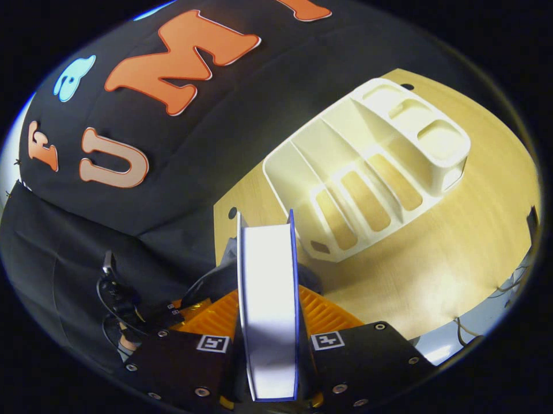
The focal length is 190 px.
Is it the surface at column 389, row 223 or the surface at column 166, row 241 that's closer to the camera? It's the surface at column 389, row 223.
Do you think the surface at column 175, row 169 or the surface at column 257, row 302 is closer to the camera? The surface at column 257, row 302 sits closer.
Which one is more in the foreground, the surface at column 293, row 299 or the surface at column 246, row 188? Looks like the surface at column 293, row 299.
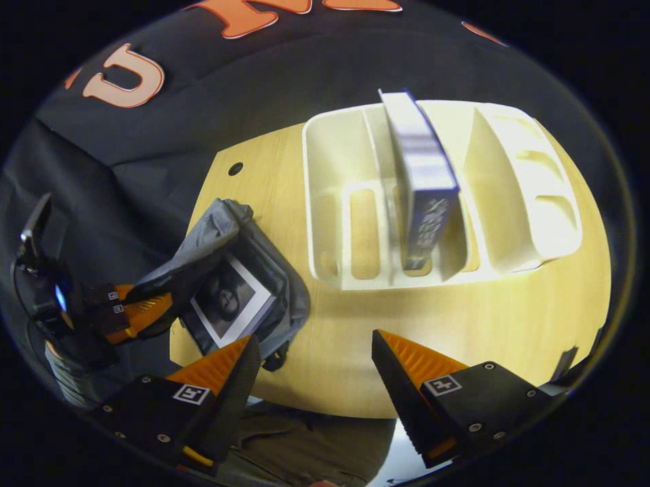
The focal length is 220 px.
Is it the surface at column 242, row 373 or the surface at column 467, row 236 that's closer to the camera? It's the surface at column 242, row 373.
Do you think the surface at column 281, row 118 or the surface at column 392, row 170 is closer to the camera? The surface at column 392, row 170 sits closer.
Which one is more in the foreground, the surface at column 412, row 191 or the surface at column 351, row 278? Looks like the surface at column 412, row 191.
